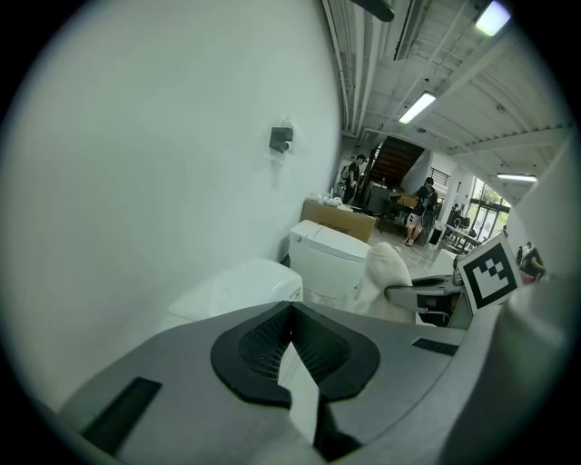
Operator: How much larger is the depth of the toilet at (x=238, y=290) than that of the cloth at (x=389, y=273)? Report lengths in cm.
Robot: about 7.6 cm
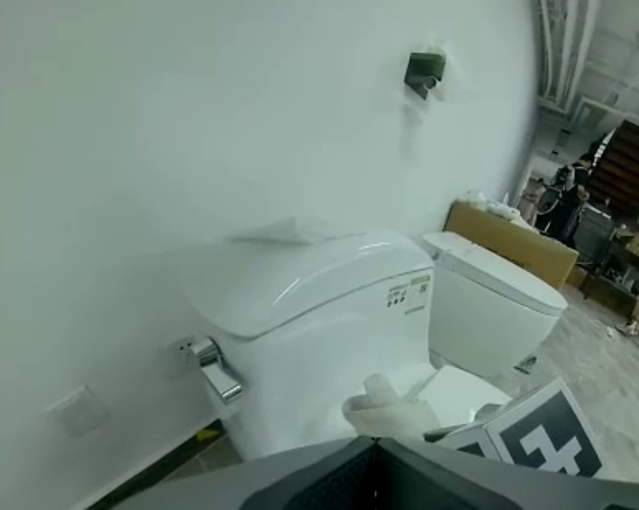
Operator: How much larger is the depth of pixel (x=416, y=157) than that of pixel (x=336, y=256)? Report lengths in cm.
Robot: about 66.0 cm
